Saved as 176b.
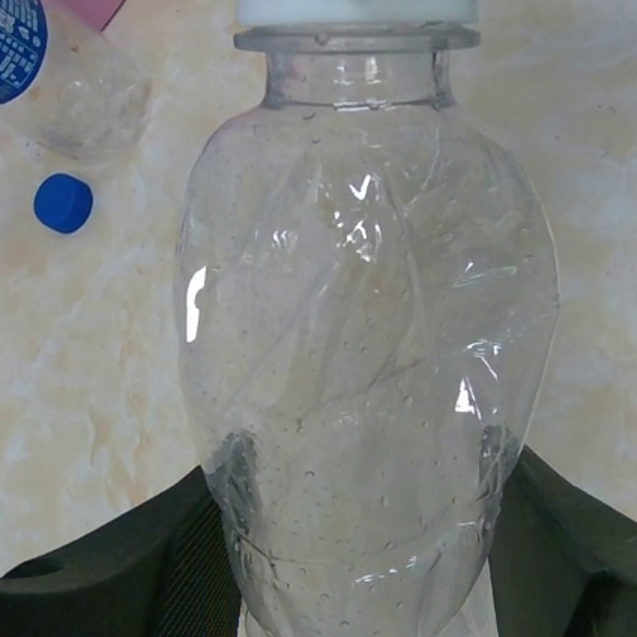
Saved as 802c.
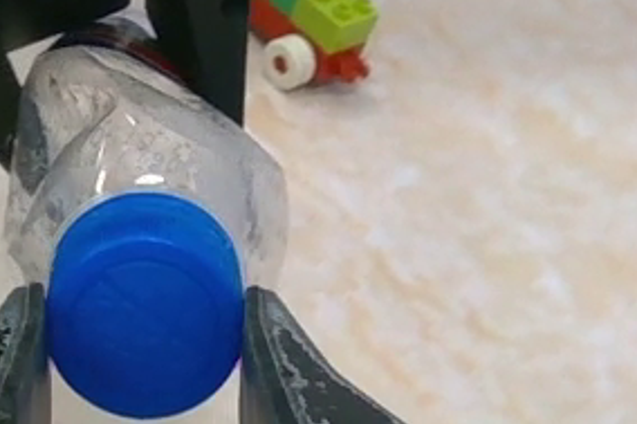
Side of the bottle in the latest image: left.
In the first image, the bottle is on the left.
